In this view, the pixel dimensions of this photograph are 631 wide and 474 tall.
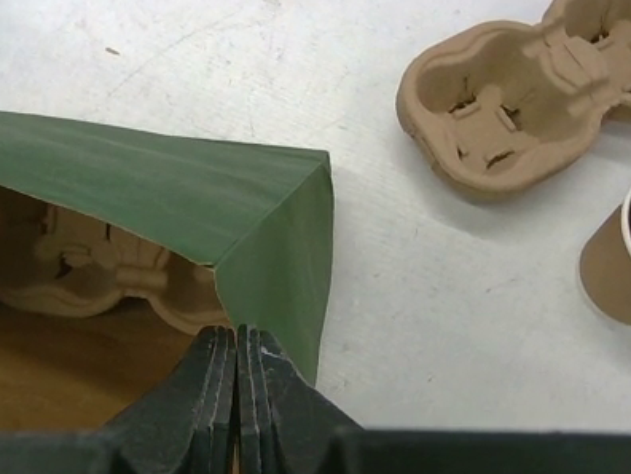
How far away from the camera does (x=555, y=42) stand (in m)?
0.417

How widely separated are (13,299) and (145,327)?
7.5 centimetres

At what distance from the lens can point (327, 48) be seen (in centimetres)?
47.1

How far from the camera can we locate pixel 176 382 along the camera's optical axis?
0.101 meters

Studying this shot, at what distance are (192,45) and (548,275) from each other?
0.300 m

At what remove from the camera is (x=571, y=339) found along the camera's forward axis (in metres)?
0.406

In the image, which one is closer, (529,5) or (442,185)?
(442,185)

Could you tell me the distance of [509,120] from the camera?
43.2cm

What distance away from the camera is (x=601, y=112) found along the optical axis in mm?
392

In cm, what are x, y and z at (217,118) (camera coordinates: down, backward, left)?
(-8.5, -44.9, 7.2)

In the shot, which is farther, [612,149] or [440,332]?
[612,149]

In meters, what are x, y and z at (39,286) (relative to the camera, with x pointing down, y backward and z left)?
(0.028, -0.335, 0.155)

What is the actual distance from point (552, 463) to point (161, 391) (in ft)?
0.240

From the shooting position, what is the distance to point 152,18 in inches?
18.76

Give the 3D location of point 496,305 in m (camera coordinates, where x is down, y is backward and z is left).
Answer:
(0.043, -0.411, -0.112)

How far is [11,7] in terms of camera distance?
0.477 m

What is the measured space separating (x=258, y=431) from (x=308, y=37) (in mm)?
426

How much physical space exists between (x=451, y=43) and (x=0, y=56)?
33.5 centimetres

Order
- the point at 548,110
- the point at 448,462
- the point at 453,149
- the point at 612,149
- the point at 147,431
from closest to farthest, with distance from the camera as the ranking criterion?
the point at 448,462 → the point at 147,431 → the point at 453,149 → the point at 548,110 → the point at 612,149

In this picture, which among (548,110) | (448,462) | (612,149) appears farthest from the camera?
(612,149)

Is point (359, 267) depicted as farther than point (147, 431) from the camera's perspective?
Yes

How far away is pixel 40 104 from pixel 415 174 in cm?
27.9

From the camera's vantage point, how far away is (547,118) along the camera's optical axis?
41.6 centimetres
